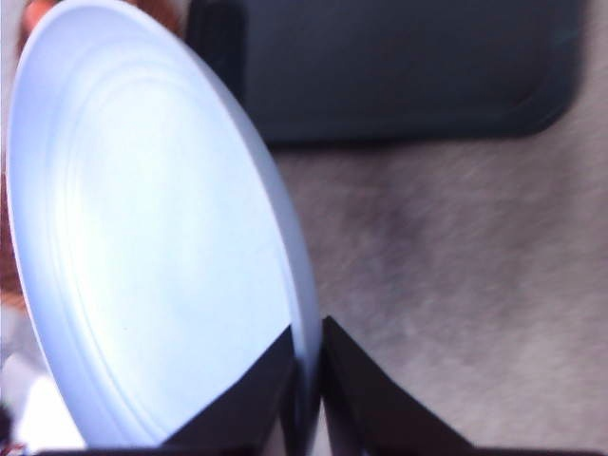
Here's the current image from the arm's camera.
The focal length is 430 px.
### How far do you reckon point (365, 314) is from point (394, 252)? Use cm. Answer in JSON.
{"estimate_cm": 3.6}

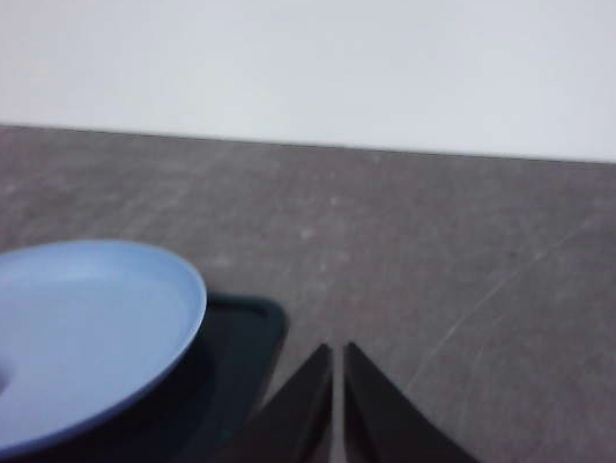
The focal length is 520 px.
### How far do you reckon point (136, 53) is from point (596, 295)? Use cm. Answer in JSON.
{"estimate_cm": 64.2}

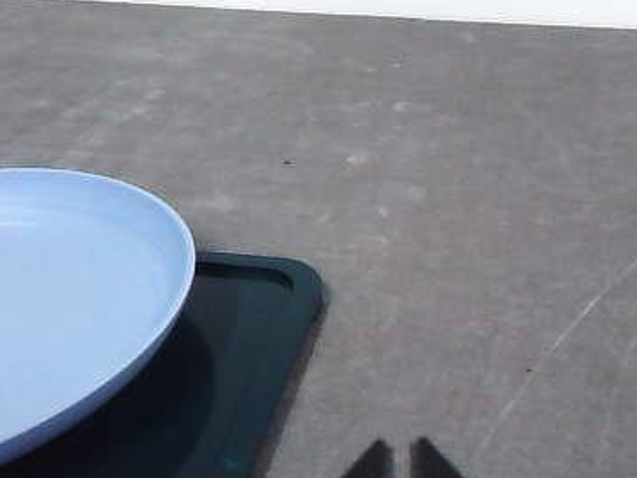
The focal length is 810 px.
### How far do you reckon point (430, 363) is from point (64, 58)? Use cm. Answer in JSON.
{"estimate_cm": 43.2}

